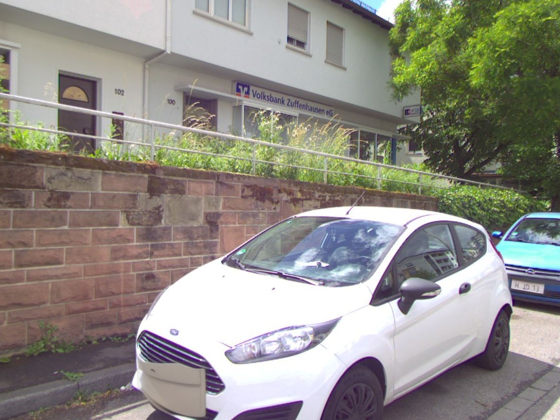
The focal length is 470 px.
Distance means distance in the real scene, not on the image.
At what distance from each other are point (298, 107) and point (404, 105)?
20.2 feet

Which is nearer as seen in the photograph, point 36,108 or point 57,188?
point 57,188

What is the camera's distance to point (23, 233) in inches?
144

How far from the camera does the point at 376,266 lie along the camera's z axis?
5448 millimetres

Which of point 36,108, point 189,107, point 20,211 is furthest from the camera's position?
point 189,107

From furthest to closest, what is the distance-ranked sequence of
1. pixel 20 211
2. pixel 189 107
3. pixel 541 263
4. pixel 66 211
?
pixel 189 107
pixel 541 263
pixel 66 211
pixel 20 211

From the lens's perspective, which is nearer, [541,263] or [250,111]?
[541,263]

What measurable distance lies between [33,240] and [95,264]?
0.61 m

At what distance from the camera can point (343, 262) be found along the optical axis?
4879 mm

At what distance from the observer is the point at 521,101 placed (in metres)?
12.8

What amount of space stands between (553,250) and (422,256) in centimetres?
385

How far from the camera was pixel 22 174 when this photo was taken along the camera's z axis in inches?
143

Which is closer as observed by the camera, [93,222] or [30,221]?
[30,221]

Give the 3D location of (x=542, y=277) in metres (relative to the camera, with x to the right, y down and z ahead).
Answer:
(3.88, 0.97, 7.60)

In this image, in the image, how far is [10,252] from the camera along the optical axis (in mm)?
3589

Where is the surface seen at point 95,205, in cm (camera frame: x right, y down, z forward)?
(-170, -4, 416)

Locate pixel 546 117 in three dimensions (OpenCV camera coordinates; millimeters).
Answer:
(6397, -2179, 12334)

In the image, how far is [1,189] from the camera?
351 cm

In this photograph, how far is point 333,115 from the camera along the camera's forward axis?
17189 millimetres

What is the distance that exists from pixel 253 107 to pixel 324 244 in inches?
380

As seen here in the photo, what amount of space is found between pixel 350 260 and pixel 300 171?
104 inches

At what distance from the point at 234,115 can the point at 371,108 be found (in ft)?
21.4

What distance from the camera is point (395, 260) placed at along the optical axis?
436cm
